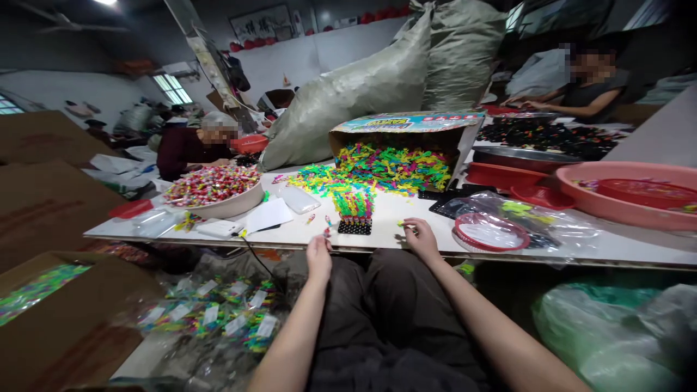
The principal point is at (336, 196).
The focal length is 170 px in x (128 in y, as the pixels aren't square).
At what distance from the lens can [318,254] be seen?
1.187 ft

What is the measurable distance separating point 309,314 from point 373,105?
3.403 ft

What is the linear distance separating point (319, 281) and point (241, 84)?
74.70 inches

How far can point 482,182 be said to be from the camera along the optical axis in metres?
0.65

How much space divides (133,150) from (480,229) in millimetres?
3666

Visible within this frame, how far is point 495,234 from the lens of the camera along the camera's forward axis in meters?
0.41

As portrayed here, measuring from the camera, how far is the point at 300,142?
86.8 centimetres

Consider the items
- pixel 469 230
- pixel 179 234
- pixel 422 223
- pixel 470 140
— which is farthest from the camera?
pixel 179 234

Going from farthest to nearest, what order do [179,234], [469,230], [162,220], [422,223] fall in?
1. [162,220]
2. [179,234]
3. [469,230]
4. [422,223]

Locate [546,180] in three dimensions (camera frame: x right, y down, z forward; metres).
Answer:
(0.698, -0.071, 0.566)

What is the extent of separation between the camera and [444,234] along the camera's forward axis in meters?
0.47

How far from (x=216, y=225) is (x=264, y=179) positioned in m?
0.44

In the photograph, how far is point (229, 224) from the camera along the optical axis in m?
0.58

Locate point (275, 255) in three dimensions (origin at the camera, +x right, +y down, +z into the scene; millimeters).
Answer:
(-382, 481, 1062)

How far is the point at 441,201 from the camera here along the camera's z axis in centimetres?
58.7

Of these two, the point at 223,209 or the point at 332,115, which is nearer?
the point at 223,209

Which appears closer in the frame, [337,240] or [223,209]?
[337,240]

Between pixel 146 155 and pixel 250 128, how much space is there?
204.3 centimetres

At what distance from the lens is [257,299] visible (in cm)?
75.4

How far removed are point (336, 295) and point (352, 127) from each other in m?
0.74

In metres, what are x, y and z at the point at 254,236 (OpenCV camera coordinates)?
(-0.262, 0.168, 0.543)

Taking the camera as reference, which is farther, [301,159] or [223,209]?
[301,159]

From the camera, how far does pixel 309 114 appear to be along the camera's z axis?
0.80 m
